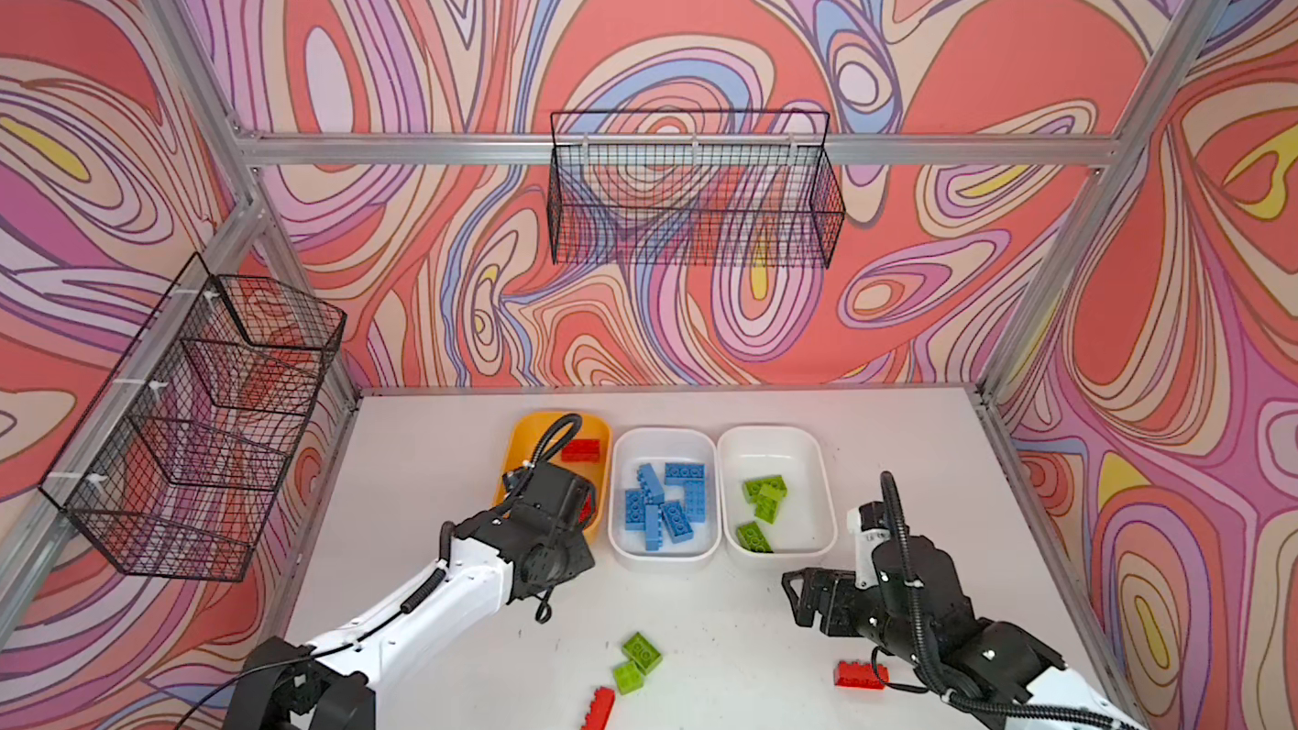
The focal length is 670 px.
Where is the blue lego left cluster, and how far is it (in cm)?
(634, 503), 105.0 cm
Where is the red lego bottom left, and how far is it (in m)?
(598, 713), 0.838 m
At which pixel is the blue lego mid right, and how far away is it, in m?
(674, 473), 1.088 m
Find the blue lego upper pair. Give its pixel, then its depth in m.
(651, 483), 1.078 m
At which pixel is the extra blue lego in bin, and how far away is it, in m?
(697, 492), 1.078 m
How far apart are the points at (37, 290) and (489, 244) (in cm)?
57.3
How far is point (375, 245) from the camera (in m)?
1.06
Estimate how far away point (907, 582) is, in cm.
58.7
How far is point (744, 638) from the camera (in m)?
0.93
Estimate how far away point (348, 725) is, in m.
0.42
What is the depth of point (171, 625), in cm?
80.8
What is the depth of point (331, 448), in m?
1.21
